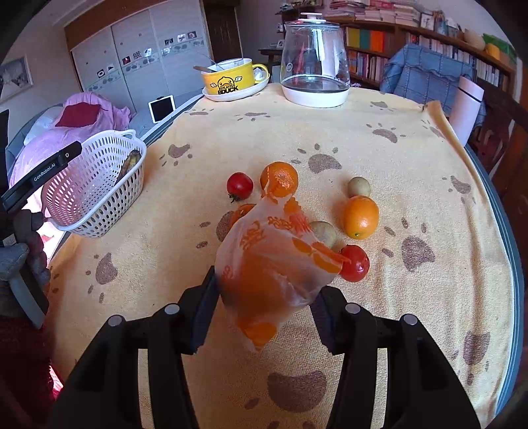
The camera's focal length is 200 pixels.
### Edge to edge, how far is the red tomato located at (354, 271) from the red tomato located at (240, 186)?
11.3 centimetres

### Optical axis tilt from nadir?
39°

